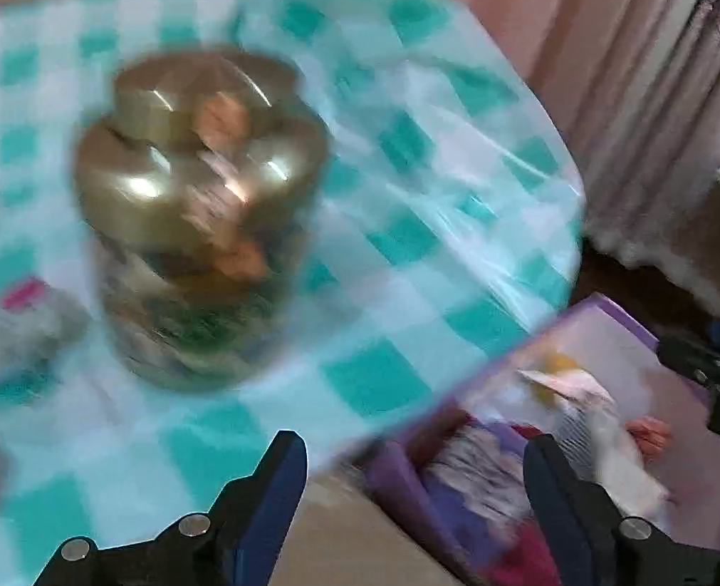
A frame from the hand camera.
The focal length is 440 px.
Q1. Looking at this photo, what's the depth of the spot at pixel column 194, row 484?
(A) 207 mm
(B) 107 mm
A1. A

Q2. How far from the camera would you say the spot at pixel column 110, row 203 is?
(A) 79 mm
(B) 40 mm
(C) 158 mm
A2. C

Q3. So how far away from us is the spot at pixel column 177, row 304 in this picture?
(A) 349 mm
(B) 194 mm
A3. B

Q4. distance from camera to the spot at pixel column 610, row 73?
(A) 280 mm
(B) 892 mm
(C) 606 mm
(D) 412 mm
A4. B

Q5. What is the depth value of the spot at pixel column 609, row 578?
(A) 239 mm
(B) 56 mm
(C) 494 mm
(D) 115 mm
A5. B

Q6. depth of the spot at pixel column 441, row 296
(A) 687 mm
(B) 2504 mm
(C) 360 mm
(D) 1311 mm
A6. C

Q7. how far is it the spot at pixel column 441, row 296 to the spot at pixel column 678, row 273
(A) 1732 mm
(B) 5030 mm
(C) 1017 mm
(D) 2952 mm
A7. A

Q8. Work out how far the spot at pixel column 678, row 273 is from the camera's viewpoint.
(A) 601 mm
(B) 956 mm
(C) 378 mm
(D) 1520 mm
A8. D

